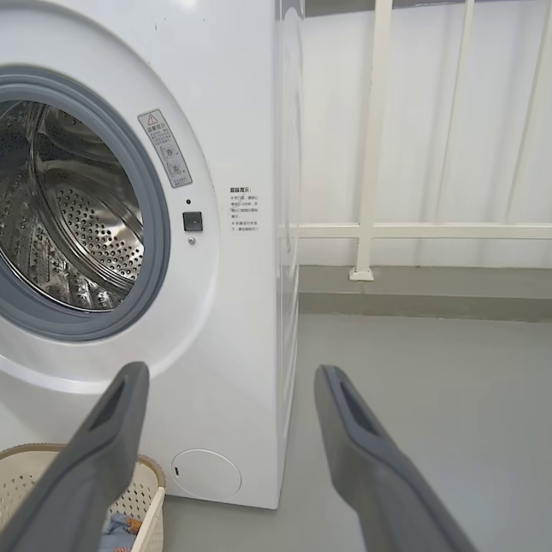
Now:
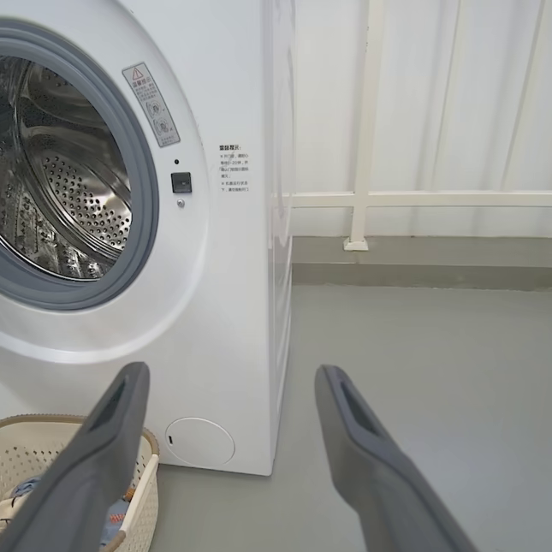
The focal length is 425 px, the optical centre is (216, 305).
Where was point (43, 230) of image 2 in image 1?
[55, 260]
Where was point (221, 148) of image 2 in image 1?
[231, 190]
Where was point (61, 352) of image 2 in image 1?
[70, 382]
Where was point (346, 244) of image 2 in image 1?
[351, 274]
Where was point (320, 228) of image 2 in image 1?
[326, 257]
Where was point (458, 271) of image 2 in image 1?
[463, 302]
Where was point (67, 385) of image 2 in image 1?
[75, 414]
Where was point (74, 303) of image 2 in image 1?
[85, 334]
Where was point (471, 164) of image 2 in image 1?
[474, 197]
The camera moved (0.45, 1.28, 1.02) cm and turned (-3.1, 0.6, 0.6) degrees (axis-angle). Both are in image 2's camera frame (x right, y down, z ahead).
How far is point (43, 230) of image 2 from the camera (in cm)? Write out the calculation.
In image 1: (55, 260)
Lens distortion: small
Corrected for the turn = (55, 260) rotated by (3.1, -0.6, -0.6) degrees = (48, 238)
Parallax in y = 238 − 230 = 8 px, too small to triangulate
Depth by eye ≈ 64.4 cm
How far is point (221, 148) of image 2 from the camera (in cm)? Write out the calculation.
In image 1: (231, 190)
Lens distortion: small
Corrected for the turn = (231, 190) rotated by (3.1, -0.6, -0.6) degrees = (225, 165)
Parallax in y = 165 − 148 = 17 px
Pixels from centre = 165 − 305 = -140 px
Depth = (focal length × move down − pixels from centre × move ahead) / parallax = (425 × 1.28 − (-140) × 1.02) / 17 = (544 − (-142.8)) / 17 = 686.8 / 17 = 40.4 cm
